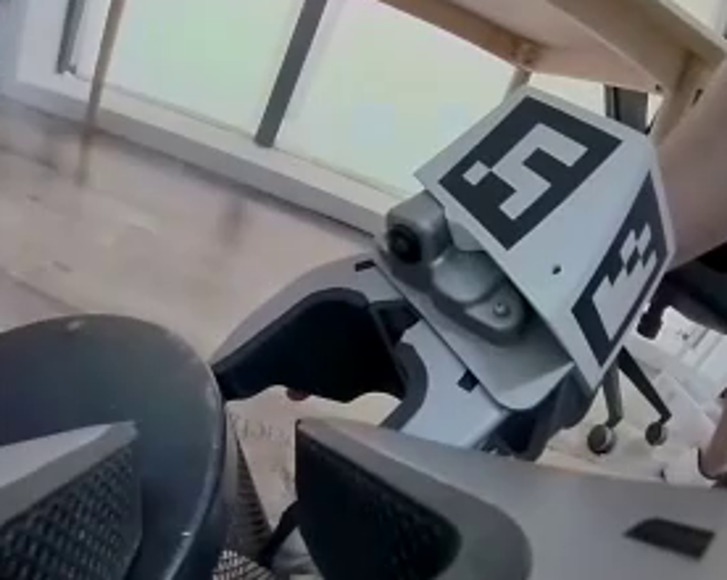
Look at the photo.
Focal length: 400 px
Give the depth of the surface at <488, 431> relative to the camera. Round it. 13 centimeters
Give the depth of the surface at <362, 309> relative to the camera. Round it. 19 centimeters
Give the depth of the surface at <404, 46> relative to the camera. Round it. 135 centimeters
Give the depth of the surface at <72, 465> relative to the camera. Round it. 8 centimeters
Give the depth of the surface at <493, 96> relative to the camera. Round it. 147 centimeters
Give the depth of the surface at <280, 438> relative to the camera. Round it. 53 centimeters
